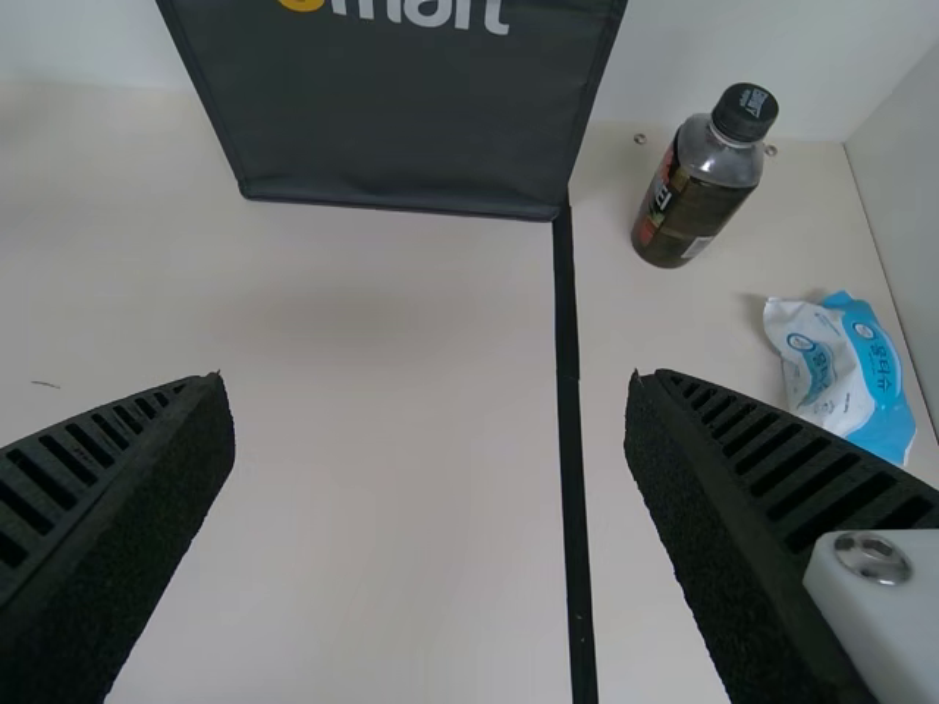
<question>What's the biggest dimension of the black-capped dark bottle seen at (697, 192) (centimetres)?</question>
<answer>16.5 cm</answer>
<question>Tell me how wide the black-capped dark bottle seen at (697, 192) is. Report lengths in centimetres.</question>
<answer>6.9 cm</answer>
